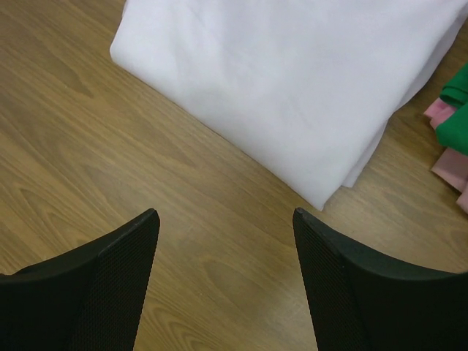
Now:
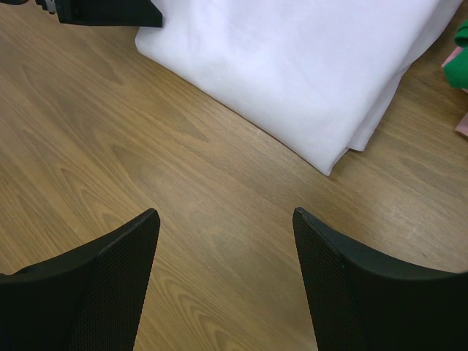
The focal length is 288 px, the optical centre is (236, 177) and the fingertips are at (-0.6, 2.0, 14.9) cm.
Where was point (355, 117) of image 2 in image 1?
[350, 160]
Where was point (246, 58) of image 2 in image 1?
[243, 90]
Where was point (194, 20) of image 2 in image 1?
[183, 41]
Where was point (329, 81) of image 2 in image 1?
[326, 123]
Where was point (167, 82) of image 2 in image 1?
[147, 100]
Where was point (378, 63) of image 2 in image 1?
[373, 111]
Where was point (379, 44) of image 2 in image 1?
[374, 92]
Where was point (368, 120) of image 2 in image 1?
[359, 162]
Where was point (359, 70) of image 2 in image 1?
[355, 115]
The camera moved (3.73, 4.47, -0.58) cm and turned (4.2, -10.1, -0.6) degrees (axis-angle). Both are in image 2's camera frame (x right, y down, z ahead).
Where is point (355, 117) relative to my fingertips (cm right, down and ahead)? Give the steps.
Match in image 1: (350, 160)
Lens distortion: small
Corrected for the turn = (350, 160) rotated by (-4.2, 10.1, 0.6) degrees = (414, 182)
Parallax in y = 182 - 117 = 65 px
Pixels from centre = 182 - 177 = 5 px
Depth = (focal length * move down - pixels from centre * move ahead) / parallax = (288 * 4.47 - 5 * (-0.58)) / 65 = (1287.36 - (-2.9)) / 65 = 1290.26 / 65 = 19.9 cm
Right of the camera = (x - centre x) * depth / focal length = (355 - 236) * 19.9 / 288 = 8.2 cm
Down from the camera = (y - centre y) * depth / focal length = (117 - 177) * 19.9 / 288 = -4.1 cm
Offset = (right, down, depth) - fingertips = (8.2, -4.1, 19.9) - (-0.6, 2.0, 14.9) = (8.8, -6.1, 5.0) cm
Between the fingers? no
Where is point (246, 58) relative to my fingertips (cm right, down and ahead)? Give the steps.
Match in image 1: (243, 90)
Lens distortion: small
Corrected for the turn = (243, 90) rotated by (-4.2, 10.1, 0.6) degrees = (295, 111)
Parallax in y = 111 - 58 = 53 px
Pixels from centre = 111 - 177 = -66 px
Depth = (focal length * move down - pixels from centre * move ahead) / parallax = (288 * 4.47 - (-66) * (-0.58)) / 53 = (1287.36 - 38.28) / 53 = 1249.08 / 53 = 23.6 cm
Right of the camera = (x - centre x) * depth / focal length = (246 - 236) * 23.6 / 288 = 0.8 cm
Down from the camera = (y - centre y) * depth / focal length = (58 - 177) * 23.6 / 288 = -9.8 cm
Offset = (right, down, depth) - fingertips = (0.8, -9.8, 23.6) - (-0.6, 2.0, 14.9) = (1.4, -11.8, 8.7) cm
Between the fingers? no
